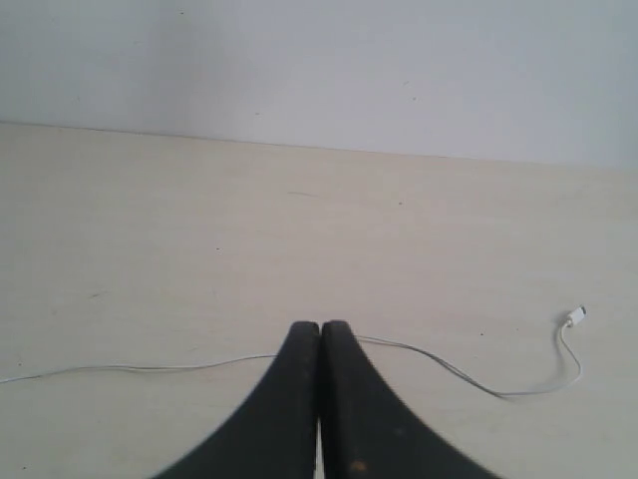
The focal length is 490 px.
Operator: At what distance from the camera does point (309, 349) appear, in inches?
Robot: 3.9 in.
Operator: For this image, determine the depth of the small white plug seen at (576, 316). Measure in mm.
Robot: 432 mm.
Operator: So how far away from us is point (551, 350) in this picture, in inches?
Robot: 15.5 in.
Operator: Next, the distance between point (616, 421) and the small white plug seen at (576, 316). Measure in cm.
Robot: 10.7 cm.
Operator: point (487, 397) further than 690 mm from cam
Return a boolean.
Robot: False
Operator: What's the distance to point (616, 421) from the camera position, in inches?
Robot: 13.5 in.
